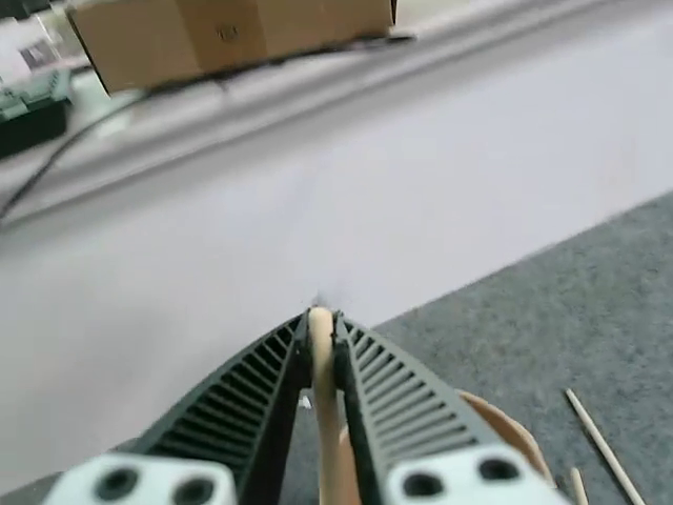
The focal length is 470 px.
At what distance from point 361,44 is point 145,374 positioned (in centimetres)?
31.1

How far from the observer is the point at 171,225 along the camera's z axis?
0.340 metres

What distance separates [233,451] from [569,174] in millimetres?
464

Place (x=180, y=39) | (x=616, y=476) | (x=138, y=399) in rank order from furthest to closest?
1. (x=138, y=399)
2. (x=616, y=476)
3. (x=180, y=39)

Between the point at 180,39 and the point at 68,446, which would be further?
the point at 68,446

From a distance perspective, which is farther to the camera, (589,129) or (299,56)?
(589,129)

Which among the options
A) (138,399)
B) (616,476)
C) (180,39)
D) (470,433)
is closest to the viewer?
(470,433)

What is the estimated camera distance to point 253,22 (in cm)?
27.6

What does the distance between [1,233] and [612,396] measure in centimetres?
44.0

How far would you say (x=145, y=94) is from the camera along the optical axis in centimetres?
29.7

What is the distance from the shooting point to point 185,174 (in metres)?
0.323

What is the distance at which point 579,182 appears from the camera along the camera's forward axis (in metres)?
0.475

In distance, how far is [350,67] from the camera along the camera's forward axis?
302mm

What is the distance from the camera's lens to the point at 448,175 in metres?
0.412

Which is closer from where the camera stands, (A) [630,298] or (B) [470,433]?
(B) [470,433]

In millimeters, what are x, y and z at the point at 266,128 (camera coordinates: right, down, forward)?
(-48, -85, 328)

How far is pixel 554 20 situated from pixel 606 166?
18.0 cm

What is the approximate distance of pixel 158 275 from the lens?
14.07 inches

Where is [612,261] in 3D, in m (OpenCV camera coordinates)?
(0.268, 0.009, 0.462)

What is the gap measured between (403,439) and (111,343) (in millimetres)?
346

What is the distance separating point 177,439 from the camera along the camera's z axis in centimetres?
8.7

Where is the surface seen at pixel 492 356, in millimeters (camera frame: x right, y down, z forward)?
(136, 90, 415)

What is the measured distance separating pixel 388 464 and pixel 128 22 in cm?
27.7
